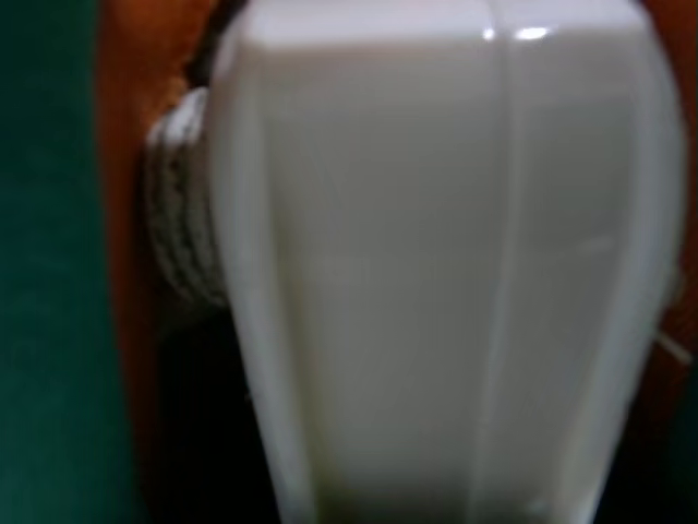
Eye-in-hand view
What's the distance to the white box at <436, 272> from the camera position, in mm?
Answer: About 55 mm
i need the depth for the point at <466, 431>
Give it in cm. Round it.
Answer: About 6 cm
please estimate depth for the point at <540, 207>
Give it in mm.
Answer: About 53 mm
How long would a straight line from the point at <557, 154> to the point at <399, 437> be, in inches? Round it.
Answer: About 2 in
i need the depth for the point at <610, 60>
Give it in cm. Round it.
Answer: About 5 cm
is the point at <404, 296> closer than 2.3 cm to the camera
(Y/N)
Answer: N
